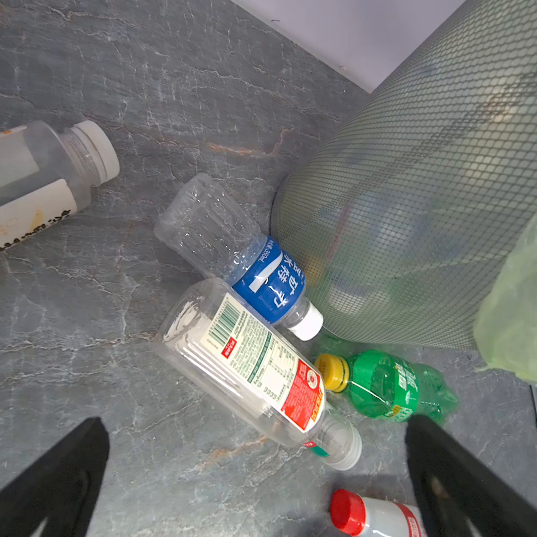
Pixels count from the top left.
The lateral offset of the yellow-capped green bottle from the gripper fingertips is 0.135 m to the right.
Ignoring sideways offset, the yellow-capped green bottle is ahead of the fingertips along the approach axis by 0.141 m.
